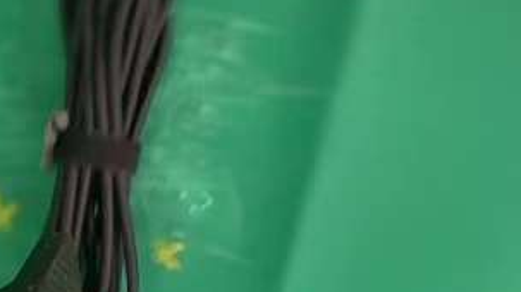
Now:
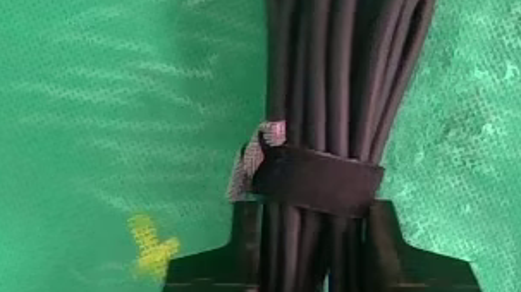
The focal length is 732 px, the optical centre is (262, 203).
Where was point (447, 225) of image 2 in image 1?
[190, 173]
